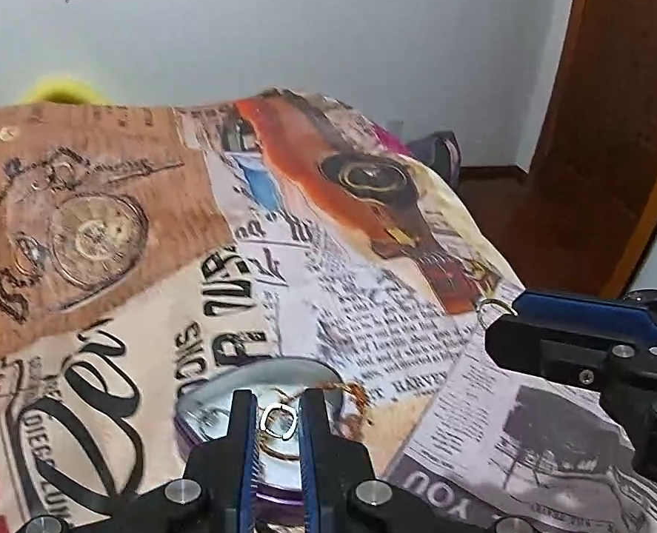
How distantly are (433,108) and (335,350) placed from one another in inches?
67.26

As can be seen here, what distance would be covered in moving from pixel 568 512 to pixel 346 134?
2.207ft

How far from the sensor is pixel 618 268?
1155mm

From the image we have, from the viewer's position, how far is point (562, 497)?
0.23 meters

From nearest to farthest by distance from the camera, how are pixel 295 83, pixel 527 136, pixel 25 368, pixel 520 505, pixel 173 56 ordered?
pixel 520 505, pixel 25 368, pixel 173 56, pixel 295 83, pixel 527 136

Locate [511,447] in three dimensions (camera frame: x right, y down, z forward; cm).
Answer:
(12.4, 11.7, 26.8)

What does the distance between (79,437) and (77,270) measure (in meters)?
0.28

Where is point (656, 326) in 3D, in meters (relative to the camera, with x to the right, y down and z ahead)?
(0.113, 0.018, 0.125)

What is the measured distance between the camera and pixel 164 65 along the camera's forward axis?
123.9 centimetres

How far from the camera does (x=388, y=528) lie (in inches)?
2.68

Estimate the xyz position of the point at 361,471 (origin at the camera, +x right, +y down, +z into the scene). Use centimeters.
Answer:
(0.7, 4.2, 8.7)

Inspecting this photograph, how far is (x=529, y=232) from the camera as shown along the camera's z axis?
185.0 centimetres

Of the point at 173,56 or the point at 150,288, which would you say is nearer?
the point at 150,288

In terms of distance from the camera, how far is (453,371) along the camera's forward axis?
326 mm

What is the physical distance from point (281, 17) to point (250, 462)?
1.50m

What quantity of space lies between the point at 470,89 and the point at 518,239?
67.9 cm

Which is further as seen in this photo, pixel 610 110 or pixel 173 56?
pixel 610 110

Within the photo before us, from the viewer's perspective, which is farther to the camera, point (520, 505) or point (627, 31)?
point (627, 31)

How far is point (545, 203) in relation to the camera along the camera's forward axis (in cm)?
209.0

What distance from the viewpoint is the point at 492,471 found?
251mm

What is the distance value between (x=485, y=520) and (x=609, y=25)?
2110mm

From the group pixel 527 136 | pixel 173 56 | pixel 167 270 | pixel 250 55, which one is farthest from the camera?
pixel 527 136

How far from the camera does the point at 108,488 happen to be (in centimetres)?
22.6
